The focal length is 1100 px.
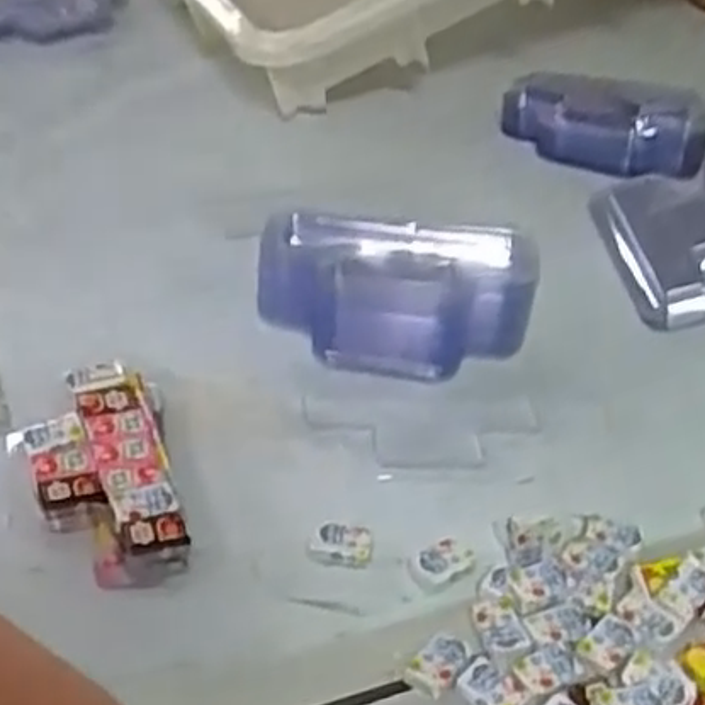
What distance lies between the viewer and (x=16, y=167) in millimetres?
717

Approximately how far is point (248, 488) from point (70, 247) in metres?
0.223

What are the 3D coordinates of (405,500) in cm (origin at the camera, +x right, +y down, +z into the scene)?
(2.4, 6.8, 50.3)

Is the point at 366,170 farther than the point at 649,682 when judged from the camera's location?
Yes

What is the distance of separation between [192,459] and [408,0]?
1.300 feet

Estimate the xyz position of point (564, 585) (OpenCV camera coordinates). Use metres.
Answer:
(0.088, 0.097, 0.453)

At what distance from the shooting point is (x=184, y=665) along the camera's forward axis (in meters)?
0.422

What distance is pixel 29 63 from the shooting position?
81.6 centimetres

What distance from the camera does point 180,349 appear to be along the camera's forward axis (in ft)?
1.893

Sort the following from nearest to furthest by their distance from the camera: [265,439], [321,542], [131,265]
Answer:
[321,542], [265,439], [131,265]

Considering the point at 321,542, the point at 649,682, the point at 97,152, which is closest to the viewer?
the point at 649,682

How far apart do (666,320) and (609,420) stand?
0.097 metres

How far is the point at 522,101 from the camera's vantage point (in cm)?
80.1

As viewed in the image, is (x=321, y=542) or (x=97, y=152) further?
(x=97, y=152)

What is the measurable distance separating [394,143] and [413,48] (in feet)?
0.243

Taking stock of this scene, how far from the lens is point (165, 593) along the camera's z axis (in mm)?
450

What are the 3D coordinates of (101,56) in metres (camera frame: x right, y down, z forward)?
(-0.193, -0.227, 0.865)

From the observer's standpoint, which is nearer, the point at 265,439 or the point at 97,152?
the point at 265,439

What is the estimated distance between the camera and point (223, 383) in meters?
0.558

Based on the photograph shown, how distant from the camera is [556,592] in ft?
1.474

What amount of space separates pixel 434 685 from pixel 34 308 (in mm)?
307

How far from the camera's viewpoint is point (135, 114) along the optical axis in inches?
31.01

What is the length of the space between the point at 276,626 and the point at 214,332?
194 millimetres
